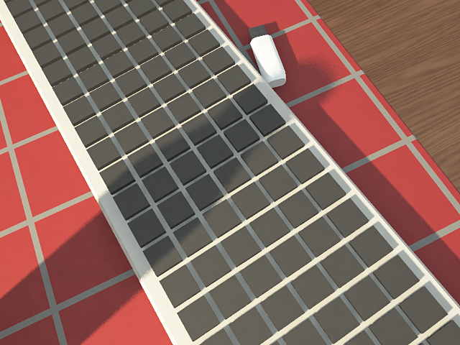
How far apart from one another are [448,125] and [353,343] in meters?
0.964

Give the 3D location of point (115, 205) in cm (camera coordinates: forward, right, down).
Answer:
(24.0, -6.7, 1.9)

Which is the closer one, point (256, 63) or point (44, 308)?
point (44, 308)

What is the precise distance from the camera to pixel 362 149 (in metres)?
0.259

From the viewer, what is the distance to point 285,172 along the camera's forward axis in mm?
238

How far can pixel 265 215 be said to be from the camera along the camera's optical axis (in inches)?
8.98

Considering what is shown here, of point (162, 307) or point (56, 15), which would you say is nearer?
point (162, 307)

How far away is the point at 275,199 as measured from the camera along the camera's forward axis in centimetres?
23.1

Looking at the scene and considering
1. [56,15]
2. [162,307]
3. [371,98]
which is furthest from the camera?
[56,15]

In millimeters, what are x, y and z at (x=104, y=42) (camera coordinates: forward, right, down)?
(290, -88, -91)

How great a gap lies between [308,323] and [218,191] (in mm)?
85

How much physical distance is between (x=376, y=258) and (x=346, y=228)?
0.070 feet

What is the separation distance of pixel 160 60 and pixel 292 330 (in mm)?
188

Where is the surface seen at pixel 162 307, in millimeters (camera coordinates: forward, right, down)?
(214, -35, 70)

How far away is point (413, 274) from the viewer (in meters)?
0.209

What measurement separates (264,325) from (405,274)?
0.248 feet

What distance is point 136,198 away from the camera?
0.238m

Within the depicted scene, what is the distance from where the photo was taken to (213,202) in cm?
23.5

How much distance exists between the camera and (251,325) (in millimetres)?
205

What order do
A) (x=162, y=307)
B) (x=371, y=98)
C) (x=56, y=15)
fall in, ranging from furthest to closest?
(x=56, y=15) > (x=371, y=98) > (x=162, y=307)

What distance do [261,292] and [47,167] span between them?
161 millimetres

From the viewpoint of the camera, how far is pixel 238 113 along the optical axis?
0.257 meters

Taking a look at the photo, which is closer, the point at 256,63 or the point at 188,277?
the point at 188,277
